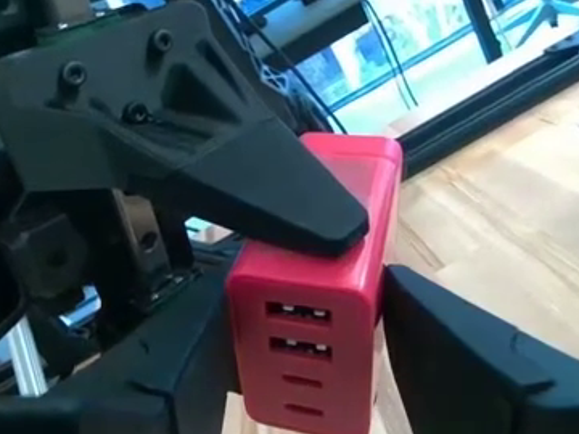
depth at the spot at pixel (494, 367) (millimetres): 66
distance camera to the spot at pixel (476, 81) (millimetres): 702
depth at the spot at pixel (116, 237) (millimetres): 149
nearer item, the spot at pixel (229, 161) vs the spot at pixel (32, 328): spot at pixel (229, 161)
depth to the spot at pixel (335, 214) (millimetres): 101
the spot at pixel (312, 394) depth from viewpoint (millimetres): 103
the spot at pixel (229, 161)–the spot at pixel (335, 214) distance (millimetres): 26
